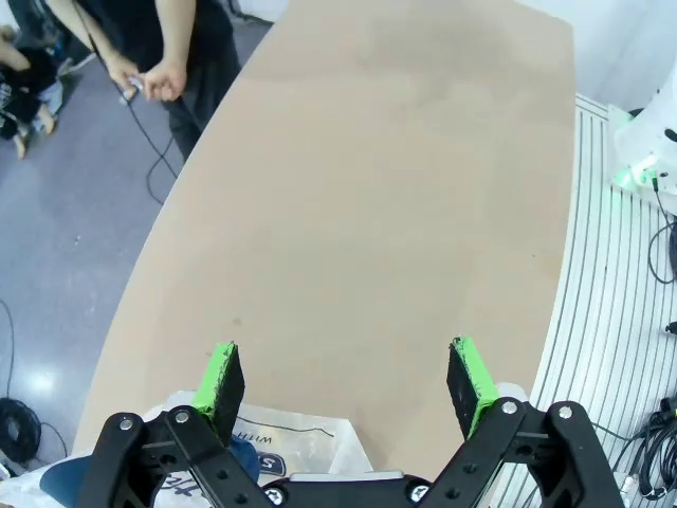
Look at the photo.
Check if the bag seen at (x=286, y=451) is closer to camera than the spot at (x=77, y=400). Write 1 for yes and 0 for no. 1
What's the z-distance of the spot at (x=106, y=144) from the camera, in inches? It's 65.9in away.
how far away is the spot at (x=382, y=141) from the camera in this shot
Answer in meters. 0.557m.
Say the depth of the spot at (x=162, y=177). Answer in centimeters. That's 159.4cm.
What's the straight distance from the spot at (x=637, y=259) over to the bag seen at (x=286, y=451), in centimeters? The distance is about 75.7cm.
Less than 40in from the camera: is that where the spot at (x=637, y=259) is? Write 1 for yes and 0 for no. 1
